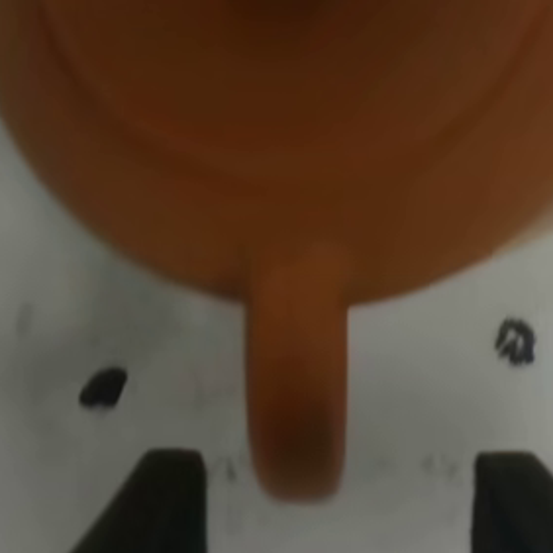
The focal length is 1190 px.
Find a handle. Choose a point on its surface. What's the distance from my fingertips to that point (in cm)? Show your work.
Where the fingertips would meet: at (347, 496), depth ≈ 12.4 cm
Handle: at (297, 308), depth ≈ 14.2 cm
Ahead = object depth - fingertip depth = 14.2 - 12.4 = 1.8 cm
Right of the fingertips ≈ -0.5 cm
Down from the fingertips ≈ -1.8 cm
Distance = sqrt(ahead^2 + right^2 + down^2) = sqrt(1.8^2 + (-0.5)^2 + (-1.8)^2) = 2.6 cm
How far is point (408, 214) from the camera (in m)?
0.14
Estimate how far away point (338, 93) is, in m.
0.13
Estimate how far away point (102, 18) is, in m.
0.14
